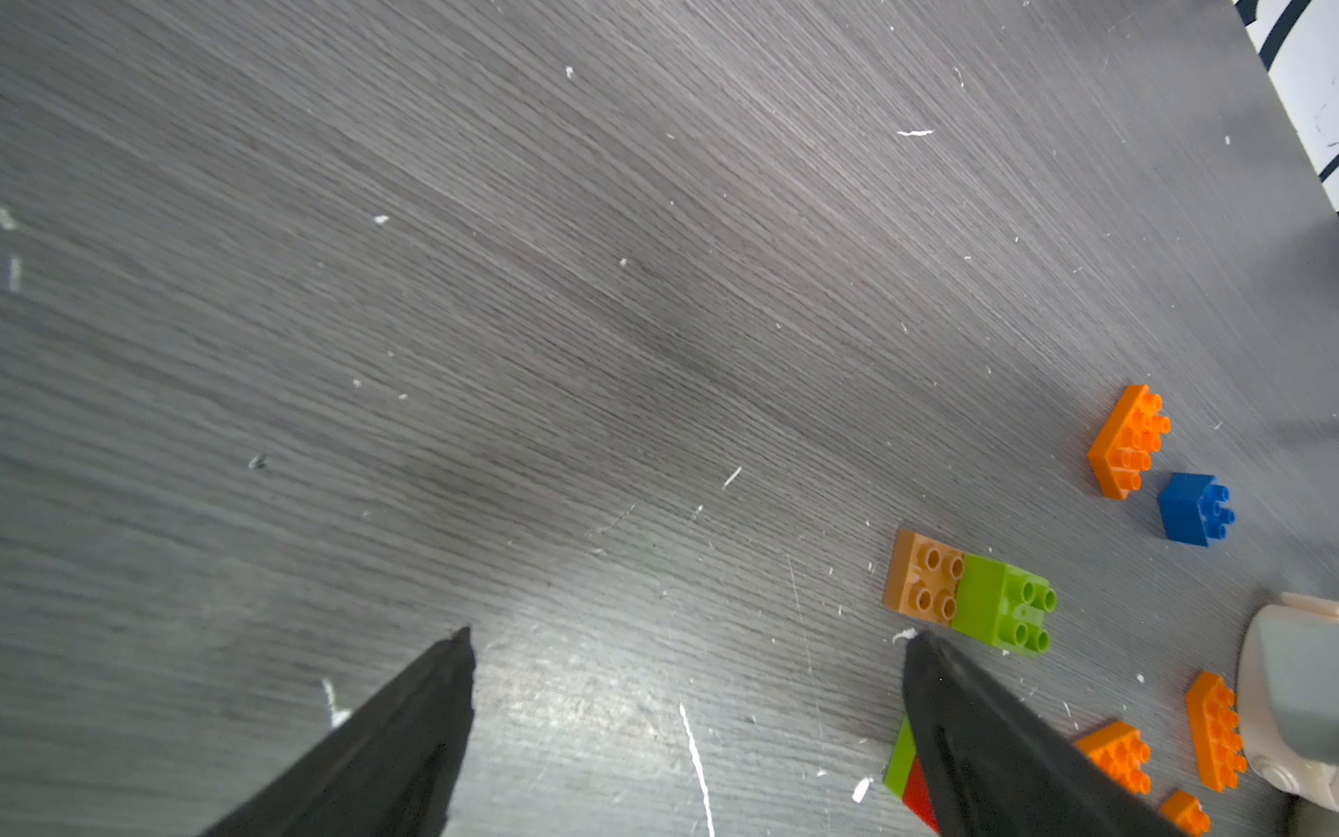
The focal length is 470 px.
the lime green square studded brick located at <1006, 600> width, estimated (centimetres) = 3.7
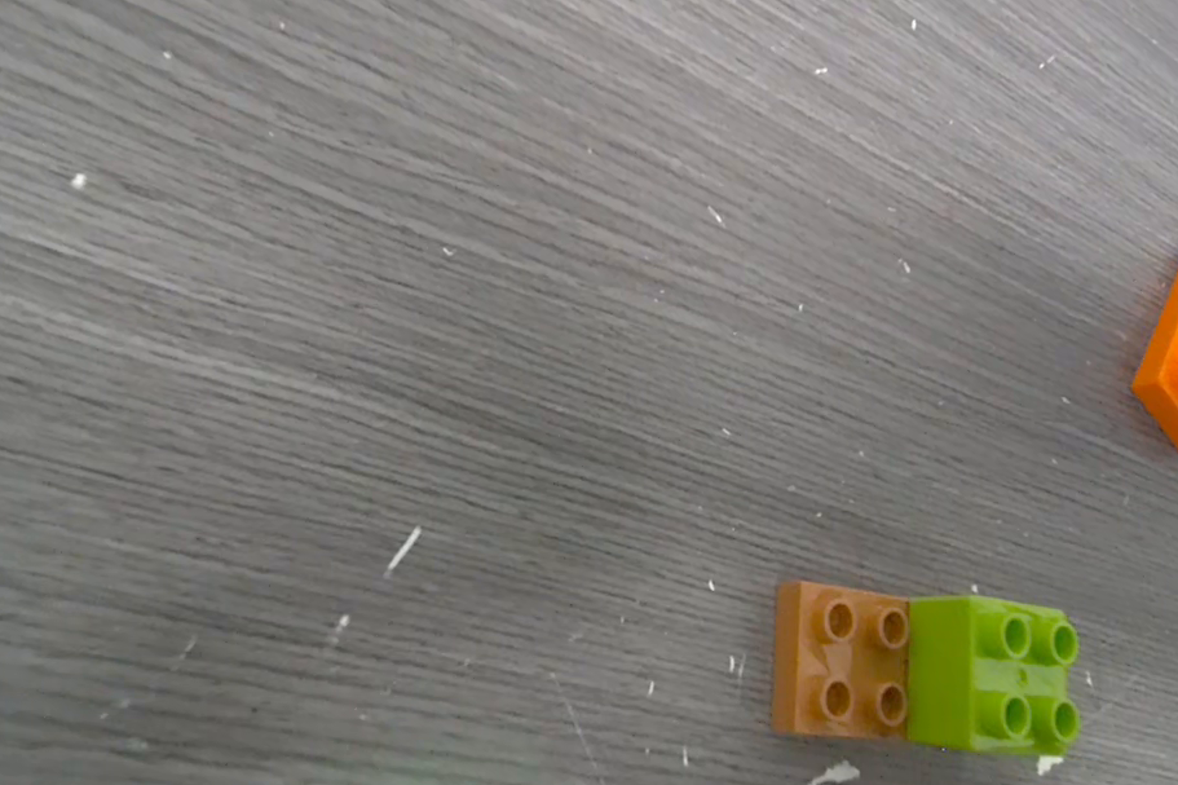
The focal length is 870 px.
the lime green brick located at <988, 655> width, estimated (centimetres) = 3.7
